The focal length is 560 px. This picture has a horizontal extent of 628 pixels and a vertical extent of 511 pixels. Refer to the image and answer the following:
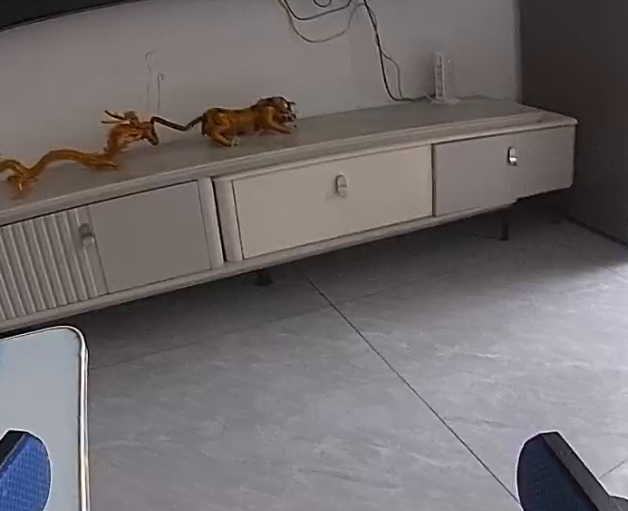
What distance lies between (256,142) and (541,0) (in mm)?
1137

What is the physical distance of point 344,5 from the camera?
155.4 centimetres

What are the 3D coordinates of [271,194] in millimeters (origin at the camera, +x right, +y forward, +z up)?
(-104, 1363, 149)

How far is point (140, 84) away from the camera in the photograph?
1395mm

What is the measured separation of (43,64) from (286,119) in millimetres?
668

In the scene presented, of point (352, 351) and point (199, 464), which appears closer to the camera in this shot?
point (199, 464)

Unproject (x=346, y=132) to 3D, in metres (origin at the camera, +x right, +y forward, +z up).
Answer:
(0.087, 1.445, 0.321)

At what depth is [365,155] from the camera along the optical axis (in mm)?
1424

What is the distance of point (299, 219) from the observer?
4.659ft

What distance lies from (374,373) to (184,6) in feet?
3.457

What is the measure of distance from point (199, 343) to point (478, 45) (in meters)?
1.350

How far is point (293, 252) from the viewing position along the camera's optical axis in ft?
4.751

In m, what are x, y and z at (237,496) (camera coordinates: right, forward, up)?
(-0.126, 0.874, -0.406)

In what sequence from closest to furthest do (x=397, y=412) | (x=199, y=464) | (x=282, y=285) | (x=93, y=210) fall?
(x=199, y=464), (x=397, y=412), (x=93, y=210), (x=282, y=285)

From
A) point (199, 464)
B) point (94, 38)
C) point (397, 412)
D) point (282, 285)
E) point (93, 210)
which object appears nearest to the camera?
point (199, 464)

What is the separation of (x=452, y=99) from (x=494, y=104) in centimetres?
14.1

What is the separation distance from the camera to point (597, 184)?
65.65 inches

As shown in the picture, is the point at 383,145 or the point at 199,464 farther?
the point at 383,145

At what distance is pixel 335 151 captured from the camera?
138.7 centimetres

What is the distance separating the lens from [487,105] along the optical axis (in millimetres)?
1710

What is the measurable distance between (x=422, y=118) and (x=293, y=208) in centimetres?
48.8

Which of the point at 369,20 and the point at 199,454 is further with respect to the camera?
the point at 369,20

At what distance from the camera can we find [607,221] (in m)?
1.659
